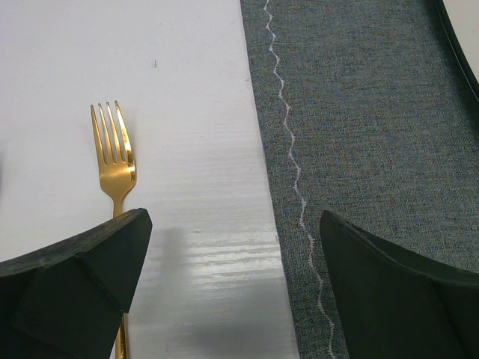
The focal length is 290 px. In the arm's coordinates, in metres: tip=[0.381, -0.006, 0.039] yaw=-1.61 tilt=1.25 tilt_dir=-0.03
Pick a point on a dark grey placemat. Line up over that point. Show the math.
Dark grey placemat: at (373, 145)
Where the gripper would land: (237, 227)
Offset right in the image ~ 0.090 m
Offset up in the image ~ 0.055 m
Image right, in the arm's axes = (cos(yaw), sin(yaw)) = (cos(-1.61), sin(-1.61)) = (-0.039, -0.999)
Image up, in the arm's axes = (-sin(yaw), cos(yaw)) = (0.999, -0.039)
Move = offset right * image right + offset up * image up = 0.090 * (-0.039, -0.999) + 0.055 * (0.999, -0.039) = (0.051, -0.092) m
Target = tip + move = (0.381, -0.006) + (0.051, -0.092) = (0.432, -0.098) m
Length of the move = sqrt(0.051**2 + (-0.092)**2) = 0.105 m
Already lined up (within 0.02 m)? 0.105 >= 0.02, so no
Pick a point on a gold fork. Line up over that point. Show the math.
Gold fork: at (117, 170)
Where the gripper would land: (237, 227)
Offset right in the image ~ -0.078 m
Offset up in the image ~ 0.036 m
Image right, in the arm's axes = (cos(yaw), sin(yaw)) = (cos(-1.61), sin(-1.61)) = (-0.039, -0.999)
Image up, in the arm's axes = (-sin(yaw), cos(yaw)) = (0.999, -0.039)
Move = offset right * image right + offset up * image up = -0.078 * (-0.039, -0.999) + 0.036 * (0.999, -0.039) = (0.039, 0.077) m
Target = tip + move = (0.381, -0.006) + (0.039, 0.077) = (0.420, 0.071) m
Length of the move = sqrt(0.039**2 + 0.077**2) = 0.086 m
Already lined up (within 0.02 m)? 0.086 >= 0.02, so no
